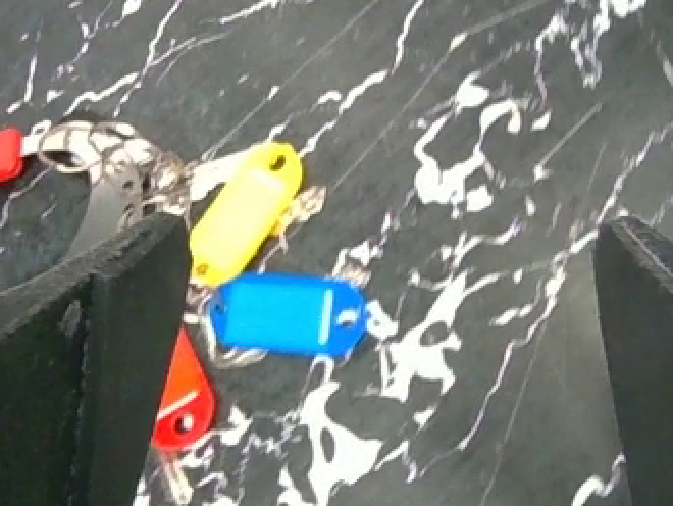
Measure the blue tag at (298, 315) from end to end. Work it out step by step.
Physical span ≈ 4.8 cm
Edges: (208, 308), (363, 320)
Span in pixels = sqrt((363 - 208)^2 + (320 - 308)^2) = 155 px
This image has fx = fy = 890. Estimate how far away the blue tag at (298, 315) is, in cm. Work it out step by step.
Depth = focal length * physical span / span in pixels = 890 * 4.8 / 155 = 27.6 cm
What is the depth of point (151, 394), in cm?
12.9
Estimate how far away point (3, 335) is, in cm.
9.0
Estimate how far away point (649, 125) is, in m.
0.262
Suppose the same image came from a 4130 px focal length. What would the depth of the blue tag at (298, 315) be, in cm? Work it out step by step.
Depth = focal length * physical span / span in pixels = 4130 * 4.8 / 155 = 127.9 cm
